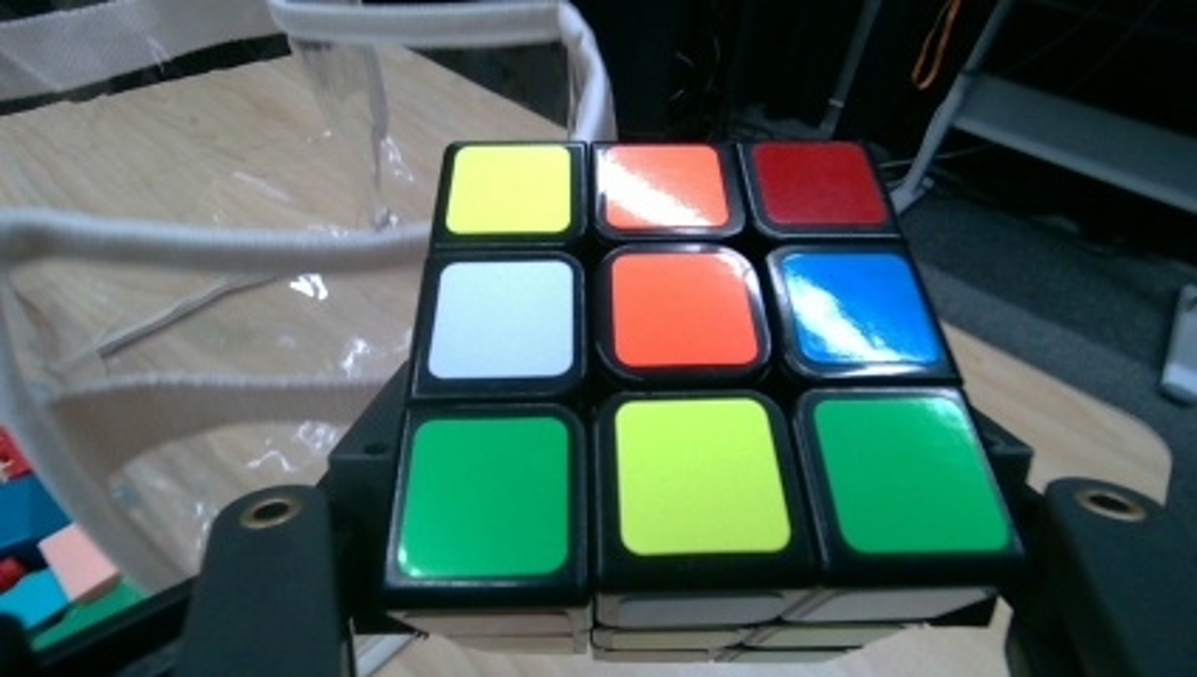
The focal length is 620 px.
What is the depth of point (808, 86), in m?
2.110
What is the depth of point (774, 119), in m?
2.190
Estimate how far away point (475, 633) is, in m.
0.070
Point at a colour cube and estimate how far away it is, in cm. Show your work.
Pixel: (695, 486)
Opposite edges: (407, 401), (966, 401)
Span in pixels = 966 - 407 = 559 px
Real span ≈ 6.4 cm
Depth = focal length * real span / span in pixels = 620 * 6.4 / 559 = 7.1 cm
